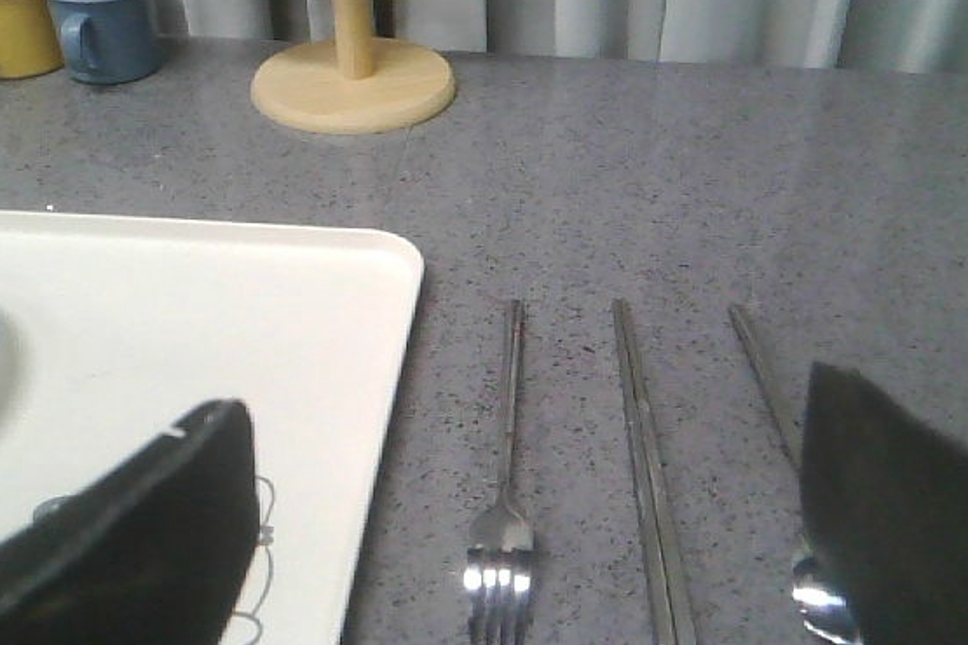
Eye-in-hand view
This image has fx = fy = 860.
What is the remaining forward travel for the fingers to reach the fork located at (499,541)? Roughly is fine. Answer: 167 mm
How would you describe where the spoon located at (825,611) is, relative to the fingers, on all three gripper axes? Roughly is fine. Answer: 105 mm to the right, 168 mm down, 144 mm forward
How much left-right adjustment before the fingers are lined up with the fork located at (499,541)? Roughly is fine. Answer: 12 mm to the left
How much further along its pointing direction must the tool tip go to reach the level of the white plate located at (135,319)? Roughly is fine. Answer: 281 mm
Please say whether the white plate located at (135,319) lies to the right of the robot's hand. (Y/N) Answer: N
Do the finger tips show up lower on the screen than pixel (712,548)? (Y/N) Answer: N
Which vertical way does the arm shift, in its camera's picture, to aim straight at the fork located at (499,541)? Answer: Down
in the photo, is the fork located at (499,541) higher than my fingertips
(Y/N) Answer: N
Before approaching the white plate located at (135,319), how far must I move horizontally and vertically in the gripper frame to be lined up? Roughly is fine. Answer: 194 mm to the left, 124 mm down
